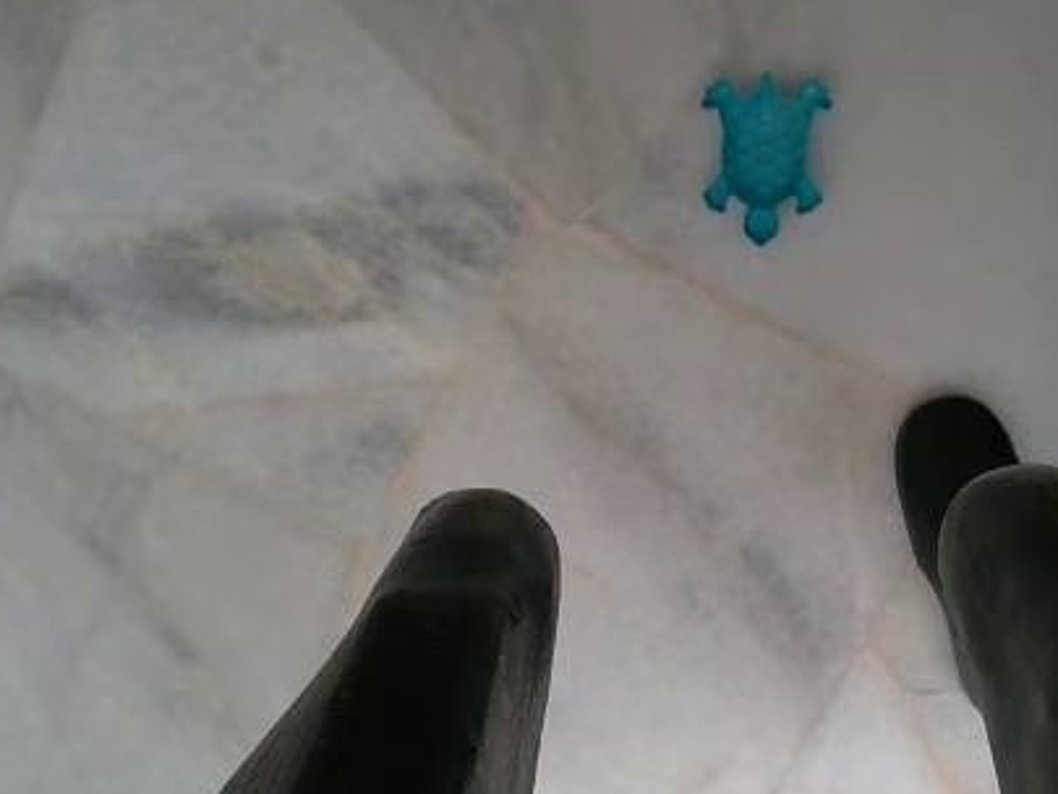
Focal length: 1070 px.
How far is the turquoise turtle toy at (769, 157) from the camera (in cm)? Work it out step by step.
Physical size ≈ 8.9 cm
Endpoints: (767, 74), (771, 238)
Size in pixels = √((771 - 767)² + (238 - 74)²) = 164 px
Distance from the camera = focal length × physical size / size in pixels = 1070 × 8.9 / 164 = 58.1 cm
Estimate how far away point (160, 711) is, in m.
0.723
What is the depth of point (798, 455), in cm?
62.9
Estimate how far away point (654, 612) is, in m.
0.657
